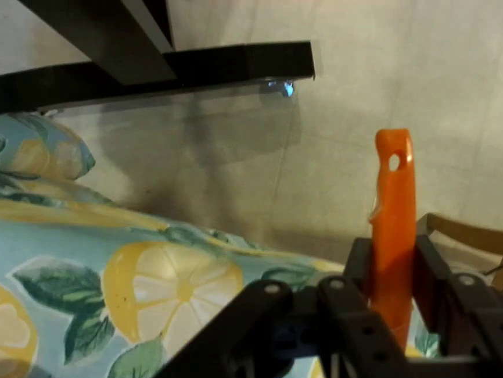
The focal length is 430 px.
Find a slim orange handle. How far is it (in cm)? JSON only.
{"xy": [394, 213], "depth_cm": 15.4}
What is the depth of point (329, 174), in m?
1.010
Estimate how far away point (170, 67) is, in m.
0.735
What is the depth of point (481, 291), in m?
0.122
